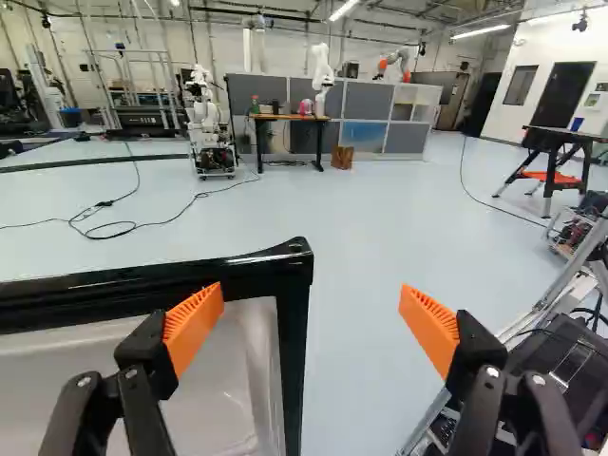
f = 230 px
Question: depth of the spot at pixel (294, 166)
Give it in feet. Roughly is fine. Use a full sentence.
Answer: The camera is separated from the spot at pixel (294, 166) by 12 ft.

Question: In this picture, how far from the camera is the spot at pixel (114, 180) (feet)? Roughly is fine. Use a full sentence.
Answer: The spot at pixel (114, 180) is at a depth of 9 ft.

Question: Farther one, the spot at pixel (339, 119) or the spot at pixel (462, 383)? Use a full sentence.
Answer: Depth comparison of the spot at pixel (339, 119) and the spot at pixel (462, 383): the farther is the spot at pixel (339, 119).

Question: Estimate depth: the spot at pixel (238, 176). Give it in feet. Roughly is fine. Use a full sentence.
Answer: In this image, the depth of the spot at pixel (238, 176) is roughly 10 ft.

Question: Which has the larger depth value, the spot at pixel (410, 346) or the spot at pixel (207, 183)? Use a full sentence.
Answer: Comparing the spot at pixel (207, 183) and the spot at pixel (410, 346), the more distant object is the spot at pixel (207, 183).

Question: I need the actual distance from the spot at pixel (207, 183) to the spot at pixel (410, 346), not the on-screen one. Give it in feet. Roughly is fine. Use a full sentence.
Answer: The real-world distance between the spot at pixel (207, 183) and the spot at pixel (410, 346) is approximately 9 ft.

Question: Work out how far the spot at pixel (294, 166) is from the spot at pixel (114, 180). Give it in feet. Roughly is fine. Use a full sentence.
Answer: The estimated distance from the spot at pixel (114, 180) to the spot at pixel (294, 166) is 8 ft.

